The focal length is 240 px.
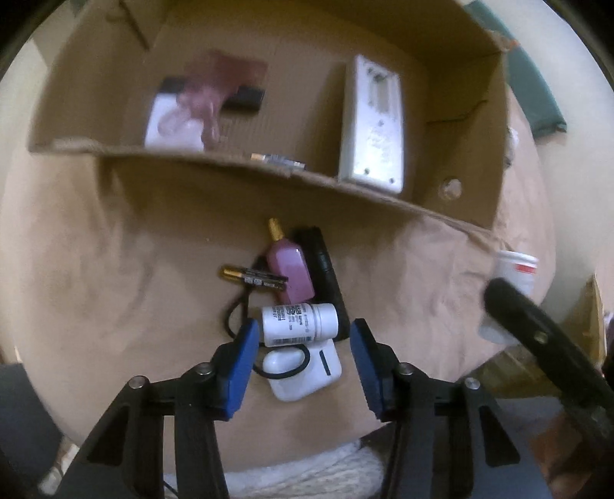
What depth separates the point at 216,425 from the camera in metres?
0.145

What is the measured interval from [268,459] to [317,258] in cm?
18.9

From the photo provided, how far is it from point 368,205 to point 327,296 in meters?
0.087

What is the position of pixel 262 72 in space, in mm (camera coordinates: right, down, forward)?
(-33, -148, 140)

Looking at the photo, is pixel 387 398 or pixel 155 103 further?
pixel 155 103

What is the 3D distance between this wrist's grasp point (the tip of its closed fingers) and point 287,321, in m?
0.015

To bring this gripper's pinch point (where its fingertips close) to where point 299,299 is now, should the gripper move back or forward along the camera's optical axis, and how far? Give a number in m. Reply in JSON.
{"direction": "forward", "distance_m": 0.034}

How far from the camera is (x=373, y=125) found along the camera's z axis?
0.147 m

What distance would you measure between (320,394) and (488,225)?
7.69 inches

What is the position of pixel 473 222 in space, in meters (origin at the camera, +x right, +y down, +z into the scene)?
(0.139, -0.032, 0.156)

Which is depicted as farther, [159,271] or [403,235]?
[403,235]

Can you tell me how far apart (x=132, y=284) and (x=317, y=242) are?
0.135 m

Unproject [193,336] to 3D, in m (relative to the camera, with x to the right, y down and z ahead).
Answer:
(-0.076, 0.051, 0.144)

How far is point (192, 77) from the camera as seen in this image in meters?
0.122

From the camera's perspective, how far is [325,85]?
158 mm

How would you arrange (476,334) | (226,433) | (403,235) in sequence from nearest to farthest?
(226,433), (403,235), (476,334)

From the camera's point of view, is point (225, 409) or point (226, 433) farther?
point (226, 433)

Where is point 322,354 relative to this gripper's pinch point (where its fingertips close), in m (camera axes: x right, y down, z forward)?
(0.014, 0.032, 0.029)

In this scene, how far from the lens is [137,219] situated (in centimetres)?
12.9

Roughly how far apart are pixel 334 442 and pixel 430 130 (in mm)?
333

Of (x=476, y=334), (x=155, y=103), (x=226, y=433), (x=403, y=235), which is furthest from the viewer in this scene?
(x=476, y=334)

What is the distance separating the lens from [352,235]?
19.1 cm

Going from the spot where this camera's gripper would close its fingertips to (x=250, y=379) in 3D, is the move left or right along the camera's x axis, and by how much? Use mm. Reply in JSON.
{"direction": "left", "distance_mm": 40}

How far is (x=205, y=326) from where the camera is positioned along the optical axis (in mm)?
148

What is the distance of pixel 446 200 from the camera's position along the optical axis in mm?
183

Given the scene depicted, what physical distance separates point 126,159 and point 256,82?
0.373 ft

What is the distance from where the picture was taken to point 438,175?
19.1cm
